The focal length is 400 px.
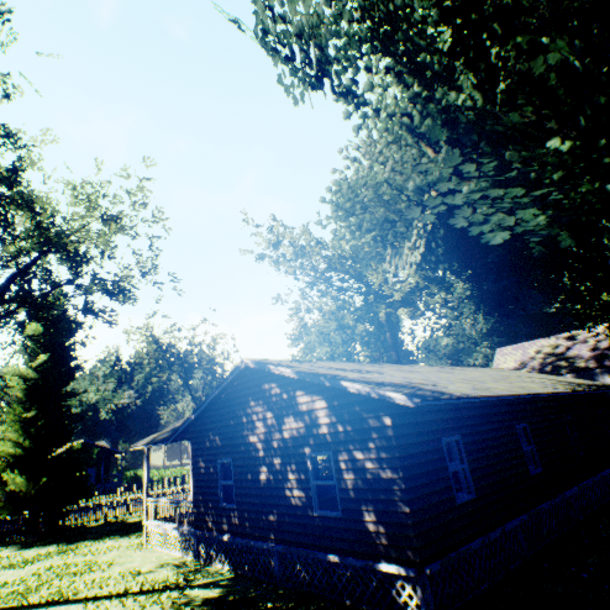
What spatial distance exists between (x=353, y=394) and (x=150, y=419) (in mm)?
66564

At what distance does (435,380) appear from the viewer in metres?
13.4

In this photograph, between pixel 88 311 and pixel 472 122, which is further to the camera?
pixel 88 311

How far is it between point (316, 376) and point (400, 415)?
2.36 metres

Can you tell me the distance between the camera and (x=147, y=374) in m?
71.1

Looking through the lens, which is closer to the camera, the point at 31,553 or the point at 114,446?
the point at 31,553

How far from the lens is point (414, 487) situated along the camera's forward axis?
9.81 meters

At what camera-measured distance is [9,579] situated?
612 inches

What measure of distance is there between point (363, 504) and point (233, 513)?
596 cm

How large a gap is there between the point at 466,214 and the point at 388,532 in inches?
338

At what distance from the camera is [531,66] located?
1144 centimetres

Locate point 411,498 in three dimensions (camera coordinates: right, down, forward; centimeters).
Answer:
(242, 443, 962)

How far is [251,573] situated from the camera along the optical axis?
1322 centimetres

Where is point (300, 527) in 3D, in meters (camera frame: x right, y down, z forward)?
(-0.18, 6.36, 11.74)

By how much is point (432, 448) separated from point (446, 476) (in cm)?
76

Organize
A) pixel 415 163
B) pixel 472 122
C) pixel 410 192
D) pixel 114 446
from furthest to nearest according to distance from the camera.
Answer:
pixel 114 446 > pixel 415 163 > pixel 410 192 > pixel 472 122

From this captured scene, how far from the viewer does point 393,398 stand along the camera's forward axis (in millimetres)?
9384

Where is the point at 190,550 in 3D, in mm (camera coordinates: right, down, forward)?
(-4622, 9750, 16063)

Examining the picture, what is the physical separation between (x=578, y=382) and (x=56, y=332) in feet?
84.7

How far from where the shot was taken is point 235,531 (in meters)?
13.9

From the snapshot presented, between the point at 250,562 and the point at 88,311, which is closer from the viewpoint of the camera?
the point at 250,562

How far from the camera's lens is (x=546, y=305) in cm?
8055

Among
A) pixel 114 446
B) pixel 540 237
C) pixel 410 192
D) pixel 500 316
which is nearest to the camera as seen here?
pixel 540 237
